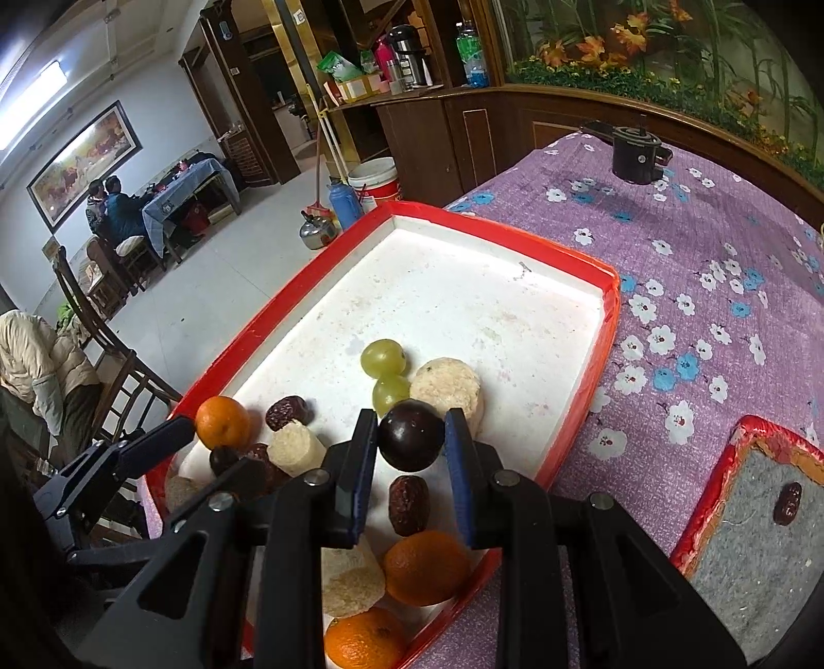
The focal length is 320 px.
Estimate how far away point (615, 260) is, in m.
0.21
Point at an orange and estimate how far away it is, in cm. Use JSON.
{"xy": [427, 565], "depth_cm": 9.8}
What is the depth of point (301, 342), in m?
0.22
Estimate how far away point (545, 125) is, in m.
0.94
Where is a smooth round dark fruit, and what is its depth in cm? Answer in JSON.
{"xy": [410, 433], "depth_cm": 11.5}
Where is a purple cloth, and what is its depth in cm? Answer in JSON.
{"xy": [650, 435], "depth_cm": 12.9}
